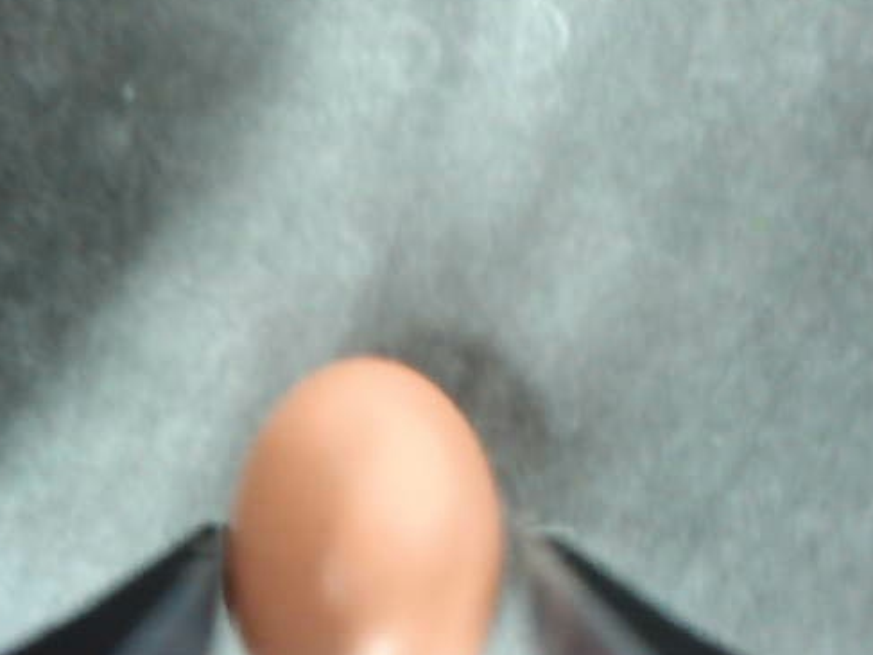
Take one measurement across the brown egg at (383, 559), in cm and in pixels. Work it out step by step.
Physical span: about 4.1 cm
Edges: (232, 526), (496, 585)
Apparent span = sqrt((496 - 232)^2 + (585 - 526)^2) = 271 px
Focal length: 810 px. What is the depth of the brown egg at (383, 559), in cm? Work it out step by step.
Distance from the camera = focal length * physical span / apparent span = 810 * 4.1 / 271 = 12.3 cm
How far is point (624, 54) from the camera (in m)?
0.152
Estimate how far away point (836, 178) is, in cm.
14.9
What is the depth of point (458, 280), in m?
0.151
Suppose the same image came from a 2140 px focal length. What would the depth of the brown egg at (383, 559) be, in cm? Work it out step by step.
Distance from the camera = focal length * physical span / apparent span = 2140 * 4.1 / 271 = 32.4 cm
